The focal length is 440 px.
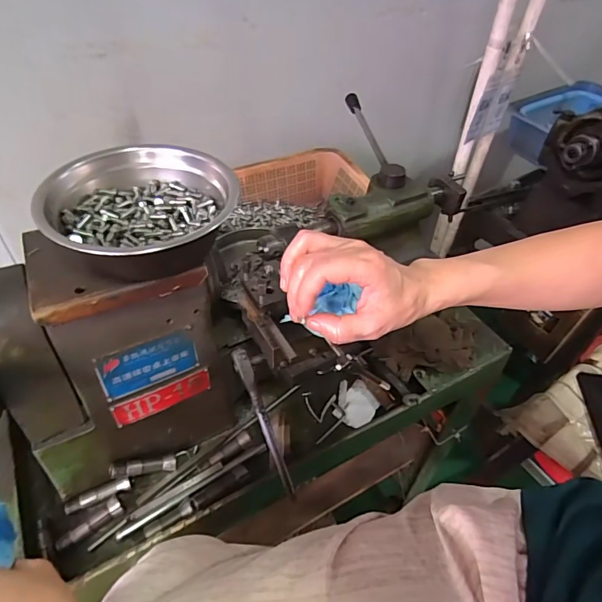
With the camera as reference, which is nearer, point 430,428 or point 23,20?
point 23,20

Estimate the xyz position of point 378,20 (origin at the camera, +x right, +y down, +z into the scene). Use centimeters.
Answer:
(16.5, -59.7, 92.8)

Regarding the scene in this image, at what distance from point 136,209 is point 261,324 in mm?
169

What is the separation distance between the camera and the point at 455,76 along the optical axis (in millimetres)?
1130

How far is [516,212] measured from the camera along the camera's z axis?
3.362 ft

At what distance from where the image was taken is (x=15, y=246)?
78.5 centimetres

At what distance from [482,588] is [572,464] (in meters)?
0.396

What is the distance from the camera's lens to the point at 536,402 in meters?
0.656

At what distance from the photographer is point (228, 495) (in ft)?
1.670

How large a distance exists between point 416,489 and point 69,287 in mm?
860

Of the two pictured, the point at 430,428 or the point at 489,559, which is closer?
the point at 489,559

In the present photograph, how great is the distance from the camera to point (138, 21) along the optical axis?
67.1cm

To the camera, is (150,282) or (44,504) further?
(44,504)

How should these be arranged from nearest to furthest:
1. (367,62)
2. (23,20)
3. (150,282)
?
(150,282)
(23,20)
(367,62)

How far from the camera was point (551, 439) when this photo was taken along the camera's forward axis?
2.068 feet

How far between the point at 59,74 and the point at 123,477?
1.986ft

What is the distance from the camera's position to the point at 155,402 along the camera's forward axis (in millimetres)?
493

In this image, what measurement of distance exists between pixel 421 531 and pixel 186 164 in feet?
1.312

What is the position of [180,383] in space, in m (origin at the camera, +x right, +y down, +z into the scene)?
(-0.137, 0.093, 0.495)

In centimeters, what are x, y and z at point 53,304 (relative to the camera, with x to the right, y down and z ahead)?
(-20.8, 0.3, 36.6)

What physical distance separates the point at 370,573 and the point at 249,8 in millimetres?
837

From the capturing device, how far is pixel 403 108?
3.753 ft

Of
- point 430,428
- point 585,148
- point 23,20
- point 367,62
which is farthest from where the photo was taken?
point 367,62
